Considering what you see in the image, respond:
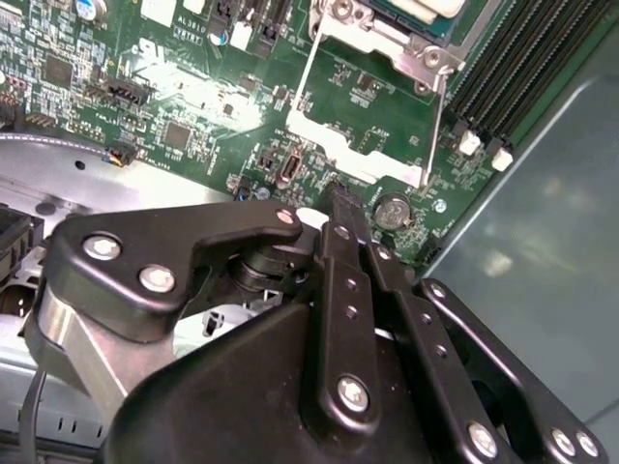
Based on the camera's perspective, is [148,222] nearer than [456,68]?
Yes

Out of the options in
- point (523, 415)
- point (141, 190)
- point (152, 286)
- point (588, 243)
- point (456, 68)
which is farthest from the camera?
point (141, 190)

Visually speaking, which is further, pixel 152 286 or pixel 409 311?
pixel 409 311

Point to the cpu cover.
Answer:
[348, 159]

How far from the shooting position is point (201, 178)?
0.207 m

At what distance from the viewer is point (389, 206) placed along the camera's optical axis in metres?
0.212

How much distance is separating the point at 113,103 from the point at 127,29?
35 millimetres

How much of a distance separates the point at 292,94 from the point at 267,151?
3.2 centimetres

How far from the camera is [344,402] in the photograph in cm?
6.2

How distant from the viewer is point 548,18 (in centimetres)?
16.6

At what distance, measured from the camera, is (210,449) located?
5.2cm

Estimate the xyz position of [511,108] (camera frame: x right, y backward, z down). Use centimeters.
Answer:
(10.1, -18.9, -6.0)

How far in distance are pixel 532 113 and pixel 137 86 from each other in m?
0.194

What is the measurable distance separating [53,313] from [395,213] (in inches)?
6.85

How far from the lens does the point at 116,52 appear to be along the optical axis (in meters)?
0.172

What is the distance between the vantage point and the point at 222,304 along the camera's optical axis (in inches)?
4.18

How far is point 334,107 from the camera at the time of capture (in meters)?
0.188

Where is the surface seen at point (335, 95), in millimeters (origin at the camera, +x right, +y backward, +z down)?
(13, -184, -64)
